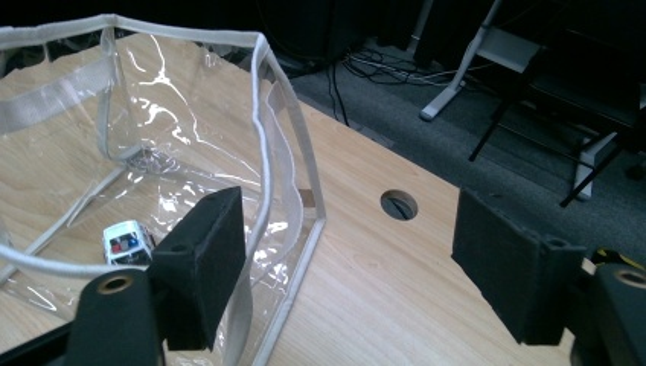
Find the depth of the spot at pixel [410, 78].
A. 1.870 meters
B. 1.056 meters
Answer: A
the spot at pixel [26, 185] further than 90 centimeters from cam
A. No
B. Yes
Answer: A
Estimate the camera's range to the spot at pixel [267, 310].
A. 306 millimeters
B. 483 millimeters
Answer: A
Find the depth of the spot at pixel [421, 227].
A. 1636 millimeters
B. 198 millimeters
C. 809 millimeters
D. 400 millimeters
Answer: D
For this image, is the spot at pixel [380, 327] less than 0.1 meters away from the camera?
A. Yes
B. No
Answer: B
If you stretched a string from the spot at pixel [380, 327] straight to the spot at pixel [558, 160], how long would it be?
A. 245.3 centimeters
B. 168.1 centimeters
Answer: B
